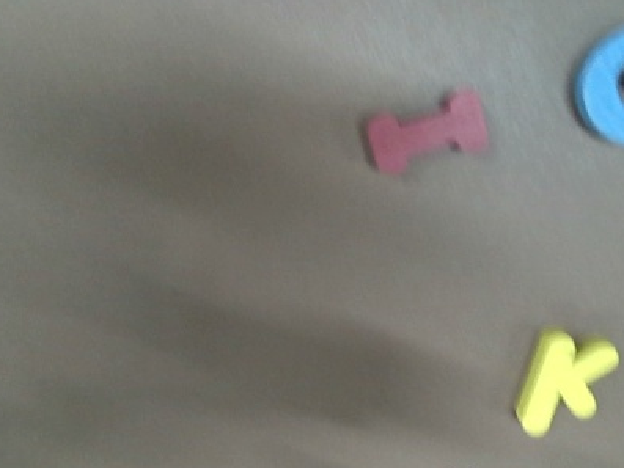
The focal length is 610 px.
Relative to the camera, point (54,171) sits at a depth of 185 mm.
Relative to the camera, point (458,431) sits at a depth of 197 mm.
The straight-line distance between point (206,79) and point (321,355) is 92 mm.
